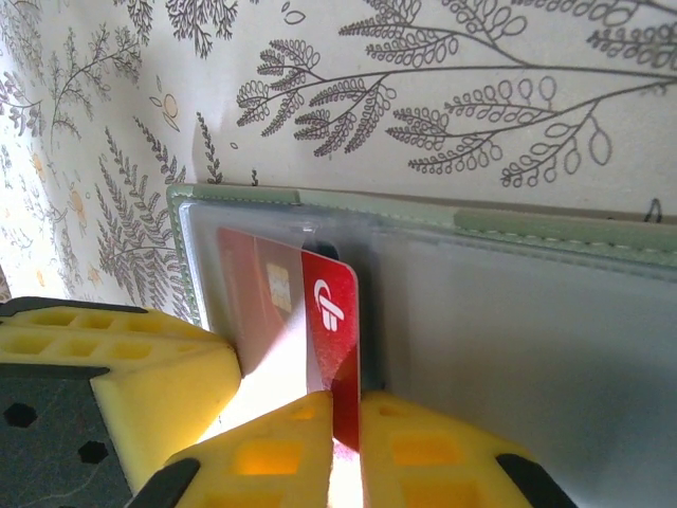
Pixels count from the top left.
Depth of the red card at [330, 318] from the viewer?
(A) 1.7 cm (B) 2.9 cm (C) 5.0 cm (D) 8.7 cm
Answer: D
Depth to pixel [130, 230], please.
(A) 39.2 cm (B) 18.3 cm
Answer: B
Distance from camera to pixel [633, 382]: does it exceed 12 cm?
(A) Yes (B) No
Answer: B
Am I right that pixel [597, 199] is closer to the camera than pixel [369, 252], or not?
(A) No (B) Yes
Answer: B
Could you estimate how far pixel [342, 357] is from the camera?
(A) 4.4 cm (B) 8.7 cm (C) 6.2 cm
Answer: B
